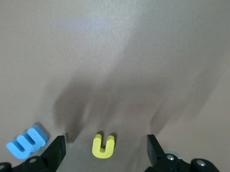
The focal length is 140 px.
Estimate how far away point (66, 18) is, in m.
0.14
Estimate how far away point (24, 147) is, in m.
0.14
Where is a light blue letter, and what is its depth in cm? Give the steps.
Pixel: (27, 141)
Edges: (12, 153), (43, 132)
Apparent size = sqrt((43 - 12)^2 + (153 - 132)^2) = 37 px
Physical size ≈ 3.8 cm
Distance = focal length * physical size / apparent size = 140 * 3.8 / 37 = 14.4 cm
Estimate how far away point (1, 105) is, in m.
0.14
